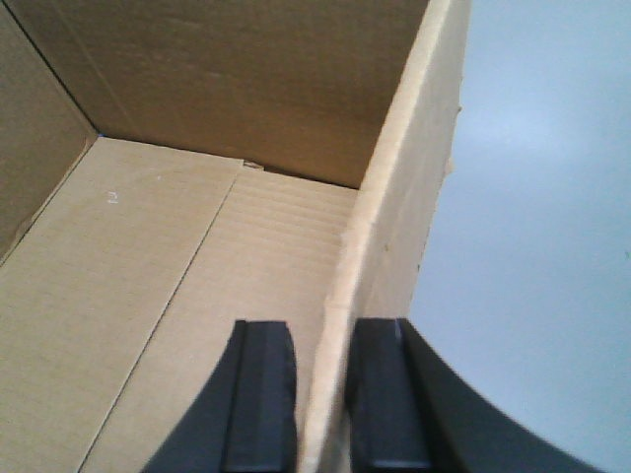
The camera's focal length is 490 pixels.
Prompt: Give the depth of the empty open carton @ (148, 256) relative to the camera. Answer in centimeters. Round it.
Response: 33 cm

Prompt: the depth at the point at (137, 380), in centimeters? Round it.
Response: 29 cm

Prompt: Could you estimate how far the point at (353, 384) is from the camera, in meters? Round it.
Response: 0.09 m

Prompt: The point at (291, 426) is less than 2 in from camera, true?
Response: no

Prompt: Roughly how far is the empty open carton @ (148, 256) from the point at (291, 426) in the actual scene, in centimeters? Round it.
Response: 28 cm

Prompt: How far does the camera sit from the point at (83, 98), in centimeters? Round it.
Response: 37 cm

